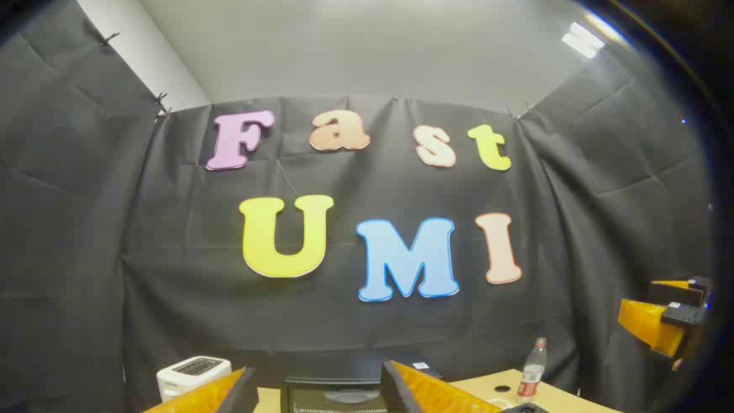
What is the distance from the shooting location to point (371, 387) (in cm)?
44.6

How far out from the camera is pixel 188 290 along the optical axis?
75.9cm

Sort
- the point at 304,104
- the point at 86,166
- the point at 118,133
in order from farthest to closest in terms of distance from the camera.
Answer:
the point at 304,104
the point at 118,133
the point at 86,166

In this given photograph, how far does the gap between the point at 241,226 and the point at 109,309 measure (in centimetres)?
63.4

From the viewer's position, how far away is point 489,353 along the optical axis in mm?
827

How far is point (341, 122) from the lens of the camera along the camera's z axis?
127.5 centimetres

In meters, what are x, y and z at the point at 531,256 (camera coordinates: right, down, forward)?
(0.771, 0.211, 1.052)

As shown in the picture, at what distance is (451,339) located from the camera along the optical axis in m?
0.845

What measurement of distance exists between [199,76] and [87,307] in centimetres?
235.3

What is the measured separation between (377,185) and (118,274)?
3.612 ft

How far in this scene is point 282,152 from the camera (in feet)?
3.740

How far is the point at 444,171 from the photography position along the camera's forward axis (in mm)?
1193

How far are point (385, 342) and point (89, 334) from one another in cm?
103.5

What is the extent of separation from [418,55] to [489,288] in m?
1.970

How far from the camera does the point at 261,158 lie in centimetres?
111.1

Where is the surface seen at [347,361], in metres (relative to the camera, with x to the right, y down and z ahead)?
(-0.034, 0.459, 0.605)

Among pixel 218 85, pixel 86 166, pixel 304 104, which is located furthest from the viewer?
pixel 218 85

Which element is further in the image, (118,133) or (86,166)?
(118,133)

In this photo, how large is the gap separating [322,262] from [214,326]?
1.554 ft

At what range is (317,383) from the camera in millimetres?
440

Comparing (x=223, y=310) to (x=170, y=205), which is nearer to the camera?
(x=223, y=310)

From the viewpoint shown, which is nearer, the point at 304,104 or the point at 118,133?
the point at 118,133

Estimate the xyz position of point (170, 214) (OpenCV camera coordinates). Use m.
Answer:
(-0.773, 0.005, 0.872)
